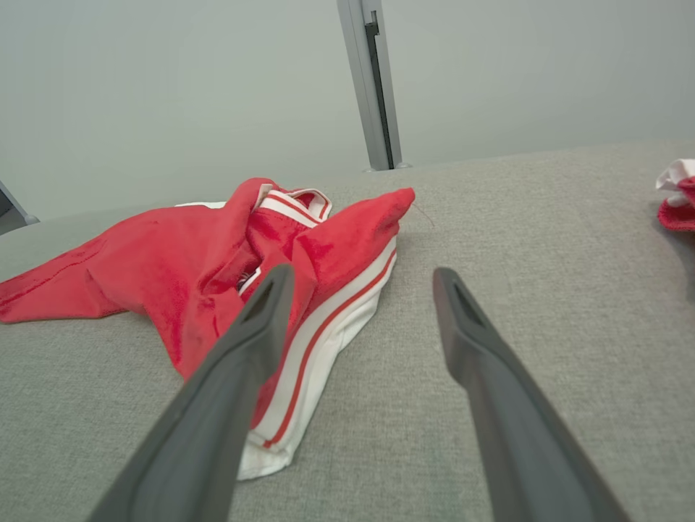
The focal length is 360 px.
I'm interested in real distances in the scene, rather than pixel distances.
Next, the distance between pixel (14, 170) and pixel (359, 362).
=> 1129 millimeters
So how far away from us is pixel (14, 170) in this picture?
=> 893 millimeters
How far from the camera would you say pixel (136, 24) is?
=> 624 millimeters
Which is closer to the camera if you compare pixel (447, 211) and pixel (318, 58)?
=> Pixel (447, 211)
